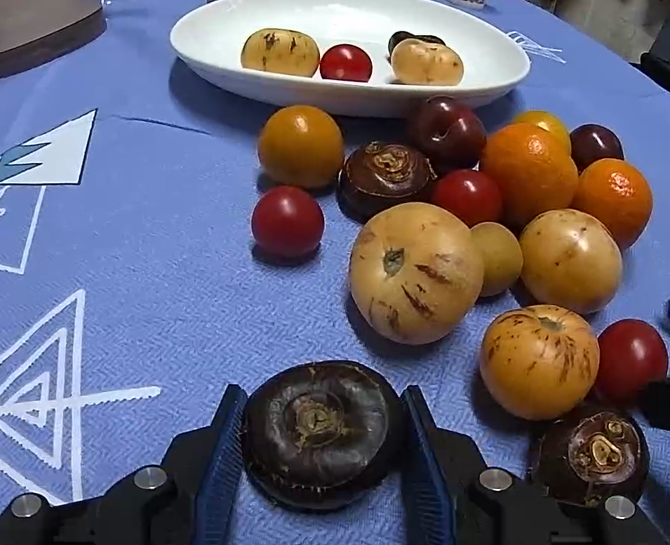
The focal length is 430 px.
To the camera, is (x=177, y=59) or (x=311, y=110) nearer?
(x=311, y=110)

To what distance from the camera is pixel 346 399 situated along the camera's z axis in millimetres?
106

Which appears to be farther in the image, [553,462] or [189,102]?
[189,102]

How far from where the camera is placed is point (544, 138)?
16.8cm

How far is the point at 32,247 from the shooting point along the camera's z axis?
6.50 inches

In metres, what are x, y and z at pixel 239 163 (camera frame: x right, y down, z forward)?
(-0.048, -0.055, 0.208)

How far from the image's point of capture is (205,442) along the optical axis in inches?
3.56

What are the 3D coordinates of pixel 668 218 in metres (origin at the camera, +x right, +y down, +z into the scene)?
(0.210, -0.036, 0.211)

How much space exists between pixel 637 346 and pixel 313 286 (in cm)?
11.9

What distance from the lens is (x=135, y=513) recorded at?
63 mm

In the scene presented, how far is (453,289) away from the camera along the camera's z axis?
0.398 ft

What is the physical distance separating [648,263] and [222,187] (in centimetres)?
21.9

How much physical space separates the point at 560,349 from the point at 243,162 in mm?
167

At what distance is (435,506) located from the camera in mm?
79

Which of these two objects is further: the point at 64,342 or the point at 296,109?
the point at 296,109

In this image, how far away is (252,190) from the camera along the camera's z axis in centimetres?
19.5

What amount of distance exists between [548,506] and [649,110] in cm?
43.1
